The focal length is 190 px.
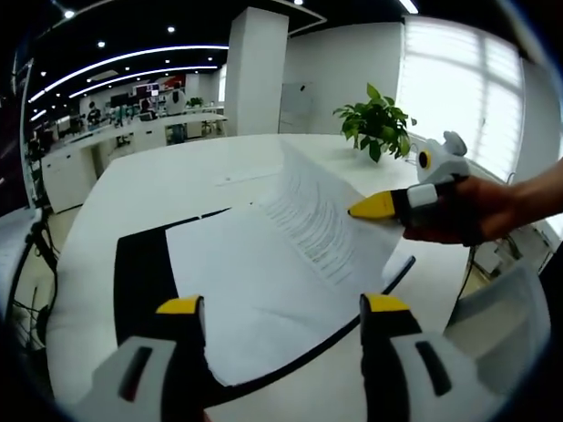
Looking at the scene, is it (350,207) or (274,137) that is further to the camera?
(274,137)

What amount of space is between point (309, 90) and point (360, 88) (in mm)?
992

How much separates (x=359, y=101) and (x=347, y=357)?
289.6 cm

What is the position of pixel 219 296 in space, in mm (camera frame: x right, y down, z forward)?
(-80, 110, 220)

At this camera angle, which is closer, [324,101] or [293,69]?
[324,101]

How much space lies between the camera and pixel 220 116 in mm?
2314

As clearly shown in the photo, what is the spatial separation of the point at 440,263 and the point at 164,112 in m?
5.00

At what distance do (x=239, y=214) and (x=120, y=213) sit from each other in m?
0.30

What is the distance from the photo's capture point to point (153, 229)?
0.32 meters

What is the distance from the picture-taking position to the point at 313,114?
293.6 centimetres

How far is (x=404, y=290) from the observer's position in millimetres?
244

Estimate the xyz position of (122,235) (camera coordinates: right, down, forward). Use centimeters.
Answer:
(-31.8, 5.0, 28.4)

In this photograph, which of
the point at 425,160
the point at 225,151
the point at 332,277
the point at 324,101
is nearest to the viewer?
the point at 425,160

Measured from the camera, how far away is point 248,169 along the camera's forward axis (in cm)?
60.7

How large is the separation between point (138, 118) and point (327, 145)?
3.06m

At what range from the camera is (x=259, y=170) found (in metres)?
0.60

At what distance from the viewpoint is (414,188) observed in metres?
0.16

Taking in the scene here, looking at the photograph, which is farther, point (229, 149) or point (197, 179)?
point (229, 149)

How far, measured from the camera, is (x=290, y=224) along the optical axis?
355mm

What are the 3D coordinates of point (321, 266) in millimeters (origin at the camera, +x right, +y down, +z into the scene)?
(59, 83, 274)

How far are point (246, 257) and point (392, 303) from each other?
0.23 metres

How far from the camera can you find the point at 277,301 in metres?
0.22

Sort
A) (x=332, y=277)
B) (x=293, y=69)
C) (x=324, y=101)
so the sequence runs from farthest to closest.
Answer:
(x=293, y=69)
(x=324, y=101)
(x=332, y=277)
